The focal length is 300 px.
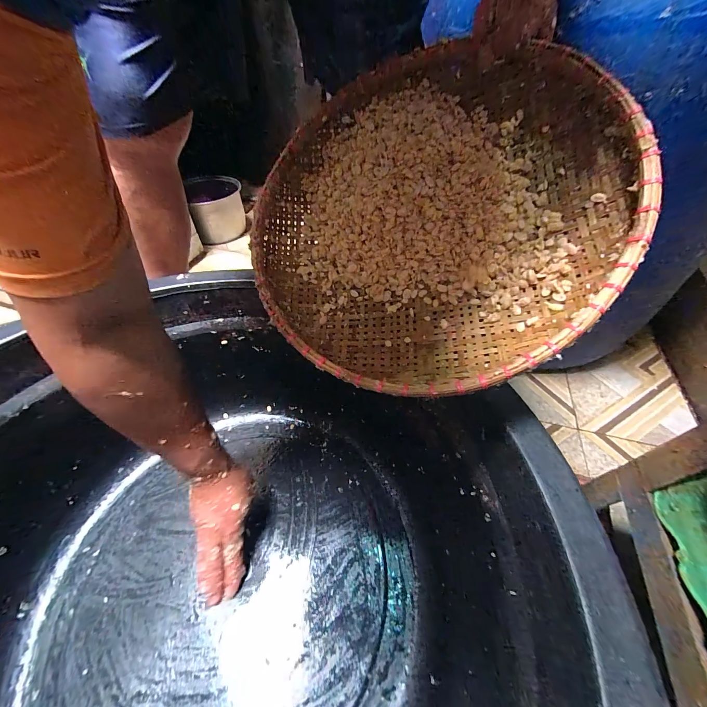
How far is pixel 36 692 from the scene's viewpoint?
0.340 meters

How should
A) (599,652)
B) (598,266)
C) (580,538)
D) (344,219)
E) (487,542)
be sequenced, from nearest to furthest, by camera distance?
(599,652)
(580,538)
(598,266)
(487,542)
(344,219)

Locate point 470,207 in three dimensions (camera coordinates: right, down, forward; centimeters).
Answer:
(12.2, -15.2, 31.7)

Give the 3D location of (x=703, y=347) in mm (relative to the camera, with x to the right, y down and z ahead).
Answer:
(706, -13, 613)

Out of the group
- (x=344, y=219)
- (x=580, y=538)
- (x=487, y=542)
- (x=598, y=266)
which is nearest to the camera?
(x=580, y=538)

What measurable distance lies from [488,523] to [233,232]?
110.3 centimetres

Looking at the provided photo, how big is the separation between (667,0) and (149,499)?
2.814ft

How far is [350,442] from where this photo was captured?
542 millimetres

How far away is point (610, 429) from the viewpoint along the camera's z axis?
1.885ft

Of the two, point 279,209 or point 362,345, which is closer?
point 362,345

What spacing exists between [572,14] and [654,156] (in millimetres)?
217

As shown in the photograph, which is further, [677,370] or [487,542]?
[677,370]

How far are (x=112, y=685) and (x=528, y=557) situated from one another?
0.479 meters

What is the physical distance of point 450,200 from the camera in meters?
0.328

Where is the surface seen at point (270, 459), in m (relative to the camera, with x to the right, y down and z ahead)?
(-0.145, 0.186, 0.532)

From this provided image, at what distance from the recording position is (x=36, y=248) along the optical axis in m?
0.189

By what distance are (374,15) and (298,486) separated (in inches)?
27.38

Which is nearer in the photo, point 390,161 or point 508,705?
point 508,705

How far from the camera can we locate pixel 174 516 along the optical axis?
1.517ft

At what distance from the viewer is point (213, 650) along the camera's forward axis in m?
0.363

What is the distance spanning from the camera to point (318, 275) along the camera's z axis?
1.188ft

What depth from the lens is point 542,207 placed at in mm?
297

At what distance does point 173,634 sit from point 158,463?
0.245 m
